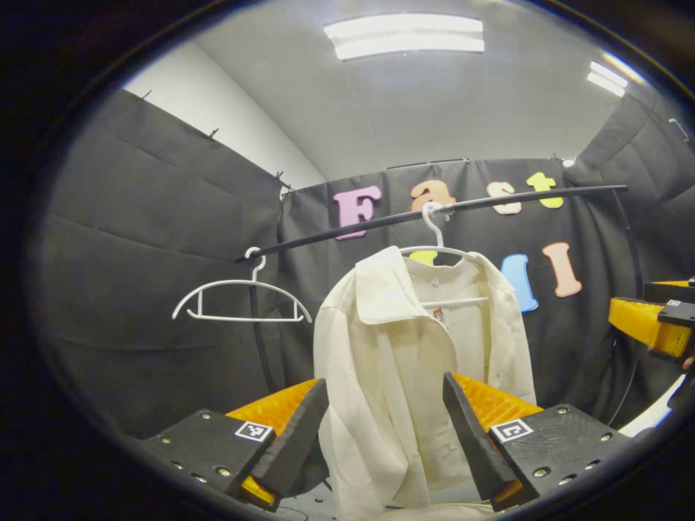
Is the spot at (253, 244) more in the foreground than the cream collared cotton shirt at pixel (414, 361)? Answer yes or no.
No

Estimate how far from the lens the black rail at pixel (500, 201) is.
36.6 centimetres

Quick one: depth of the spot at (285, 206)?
149.7 centimetres

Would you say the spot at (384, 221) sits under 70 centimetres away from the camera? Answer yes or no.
Yes

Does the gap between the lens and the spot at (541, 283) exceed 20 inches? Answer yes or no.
Yes

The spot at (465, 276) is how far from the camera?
39.6 centimetres

